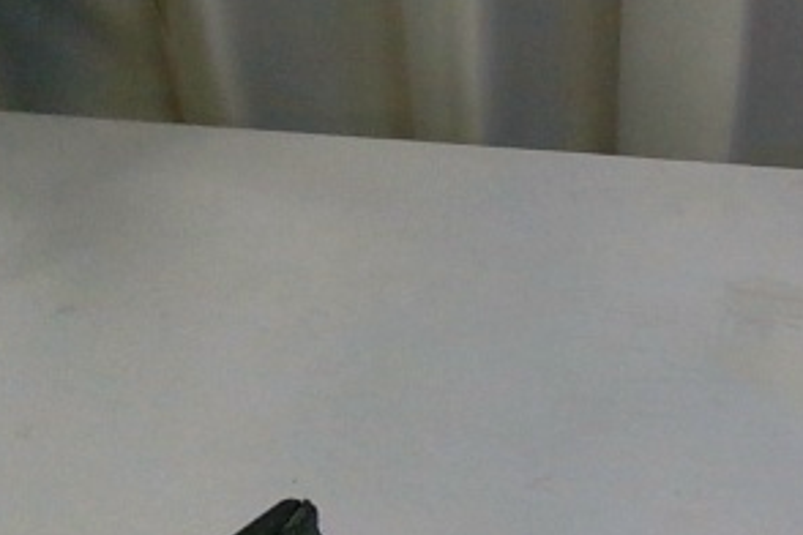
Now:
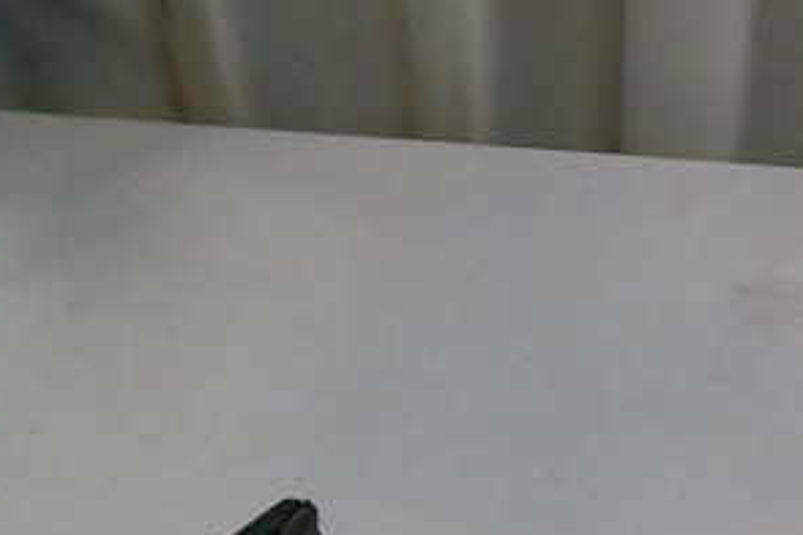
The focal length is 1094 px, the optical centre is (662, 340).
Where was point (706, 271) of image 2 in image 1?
[701, 272]
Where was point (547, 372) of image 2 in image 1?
[541, 374]
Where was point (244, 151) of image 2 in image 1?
[238, 151]
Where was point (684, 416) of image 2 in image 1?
[678, 418]
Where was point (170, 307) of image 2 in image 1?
[163, 308]
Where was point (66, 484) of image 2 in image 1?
[57, 486]
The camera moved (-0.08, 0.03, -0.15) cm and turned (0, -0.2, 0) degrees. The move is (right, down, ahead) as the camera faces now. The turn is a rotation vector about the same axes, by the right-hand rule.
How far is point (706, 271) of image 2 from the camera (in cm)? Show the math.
In image 1: (701, 272)
Lens distortion: small
Without the rotation = (701, 272) rotated by (0, 0.2, 0) degrees = (705, 272)
Disparity in x = 705 − 706 = -1 px, too small to triangulate
Depth by eye ≈ 48.6 cm
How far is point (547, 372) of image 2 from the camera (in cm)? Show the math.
In image 1: (541, 374)
Lens distortion: small
Without the rotation = (541, 374) rotated by (0, 0.2, 0) degrees = (545, 374)
Disparity in x = 545 − 547 = -2 px, too small to triangulate
Depth by eye ≈ 41.7 cm
